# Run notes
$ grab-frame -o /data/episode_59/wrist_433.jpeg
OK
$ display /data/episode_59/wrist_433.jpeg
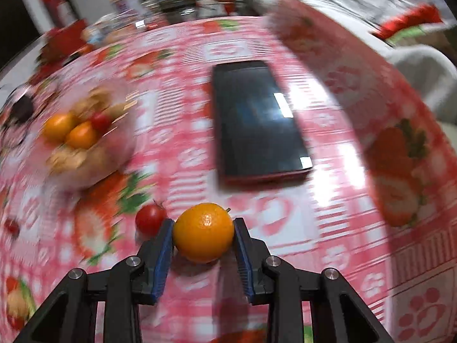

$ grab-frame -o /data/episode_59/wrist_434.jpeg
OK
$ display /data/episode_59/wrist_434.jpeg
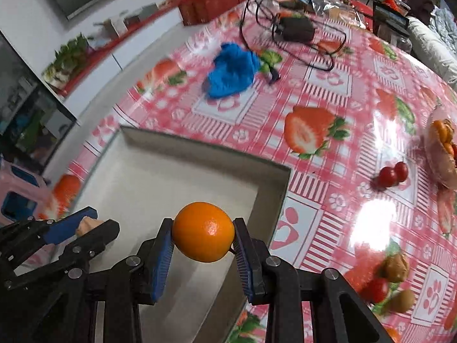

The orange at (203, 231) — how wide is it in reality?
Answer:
~3.5 centimetres
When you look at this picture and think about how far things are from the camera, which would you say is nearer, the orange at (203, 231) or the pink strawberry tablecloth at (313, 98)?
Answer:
the orange
